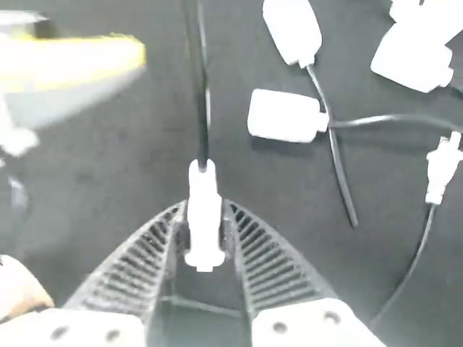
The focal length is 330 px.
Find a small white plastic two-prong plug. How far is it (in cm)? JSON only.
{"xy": [205, 256], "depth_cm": 12.4}
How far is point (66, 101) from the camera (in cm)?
13.6
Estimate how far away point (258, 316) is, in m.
0.08
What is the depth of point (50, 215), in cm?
25.6
